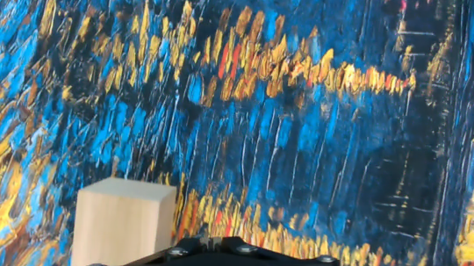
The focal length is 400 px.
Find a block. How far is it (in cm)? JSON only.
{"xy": [125, 207], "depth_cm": 27.5}
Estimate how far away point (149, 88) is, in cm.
32.8
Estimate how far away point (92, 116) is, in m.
0.34
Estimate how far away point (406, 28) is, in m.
0.30
